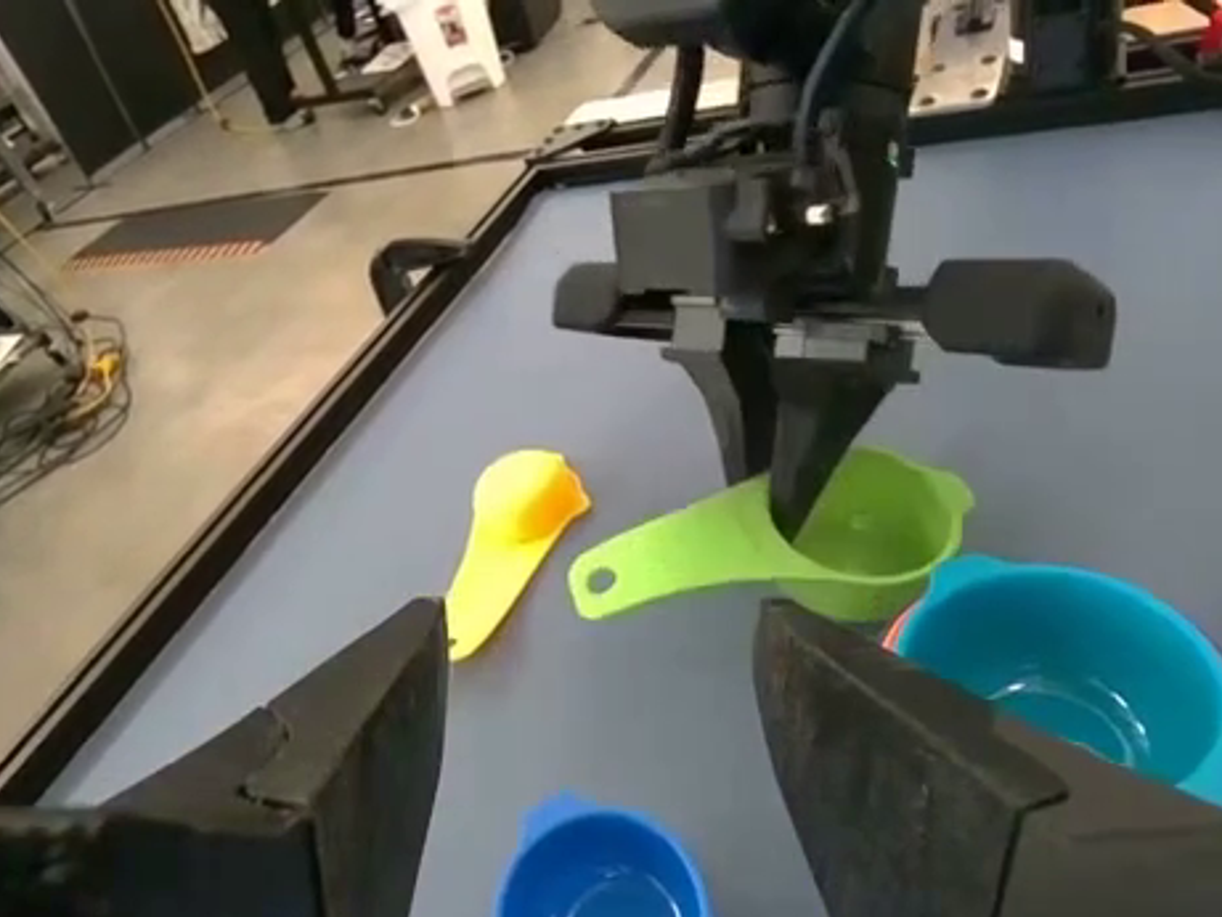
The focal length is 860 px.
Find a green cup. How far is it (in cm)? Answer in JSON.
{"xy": [884, 526], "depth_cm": 30.9}
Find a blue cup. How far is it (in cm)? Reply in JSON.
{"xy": [1051, 637], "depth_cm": 22.9}
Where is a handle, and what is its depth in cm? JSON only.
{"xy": [555, 820], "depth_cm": 25.2}
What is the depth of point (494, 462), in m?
0.453
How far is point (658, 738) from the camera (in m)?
0.300
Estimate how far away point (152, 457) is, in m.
2.461
